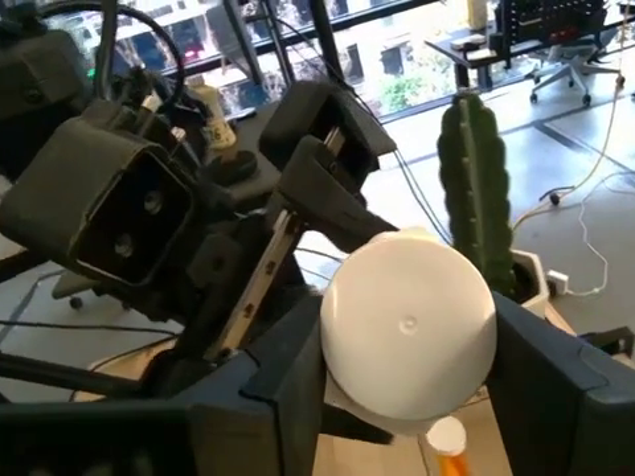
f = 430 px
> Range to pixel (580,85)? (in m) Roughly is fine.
3.0
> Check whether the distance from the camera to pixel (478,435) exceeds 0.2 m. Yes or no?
yes
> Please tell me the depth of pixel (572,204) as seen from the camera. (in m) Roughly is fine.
2.1
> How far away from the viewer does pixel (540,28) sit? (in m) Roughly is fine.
1.9
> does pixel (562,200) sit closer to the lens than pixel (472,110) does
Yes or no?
no
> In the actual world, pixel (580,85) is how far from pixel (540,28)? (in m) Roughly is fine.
1.5
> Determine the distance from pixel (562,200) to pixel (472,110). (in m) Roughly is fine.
2.1
